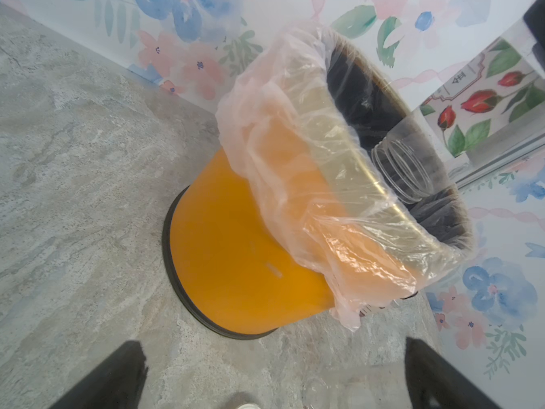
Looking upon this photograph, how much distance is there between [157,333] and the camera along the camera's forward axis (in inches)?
11.58

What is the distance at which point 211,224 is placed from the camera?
271 millimetres

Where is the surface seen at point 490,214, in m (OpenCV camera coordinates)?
(0.578, 0.025, 0.710)

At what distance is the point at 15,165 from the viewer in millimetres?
279

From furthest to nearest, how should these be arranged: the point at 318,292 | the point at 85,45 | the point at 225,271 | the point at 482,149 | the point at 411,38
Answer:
1. the point at 411,38
2. the point at 85,45
3. the point at 225,271
4. the point at 318,292
5. the point at 482,149

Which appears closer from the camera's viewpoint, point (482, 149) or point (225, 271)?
point (482, 149)

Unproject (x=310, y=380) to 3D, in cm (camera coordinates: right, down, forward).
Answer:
(5.4, 23.0, 38.5)

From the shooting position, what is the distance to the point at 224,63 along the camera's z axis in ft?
1.510

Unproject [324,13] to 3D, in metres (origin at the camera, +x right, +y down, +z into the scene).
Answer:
(0.081, -0.280, 0.416)

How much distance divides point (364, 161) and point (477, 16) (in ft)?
1.586

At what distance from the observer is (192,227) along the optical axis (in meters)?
0.298

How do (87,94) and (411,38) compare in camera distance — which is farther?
(411,38)

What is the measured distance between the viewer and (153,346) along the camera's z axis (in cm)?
28.6

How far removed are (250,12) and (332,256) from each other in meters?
0.388

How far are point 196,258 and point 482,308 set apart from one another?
2.438 feet

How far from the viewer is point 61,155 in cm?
31.1

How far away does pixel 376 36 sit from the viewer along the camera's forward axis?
45.0 cm

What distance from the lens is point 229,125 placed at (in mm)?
215

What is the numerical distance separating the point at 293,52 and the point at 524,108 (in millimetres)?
141

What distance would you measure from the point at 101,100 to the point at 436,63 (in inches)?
22.48

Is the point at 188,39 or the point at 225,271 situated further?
the point at 188,39

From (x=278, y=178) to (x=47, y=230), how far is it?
25.3 centimetres

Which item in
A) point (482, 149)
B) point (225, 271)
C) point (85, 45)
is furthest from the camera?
point (85, 45)
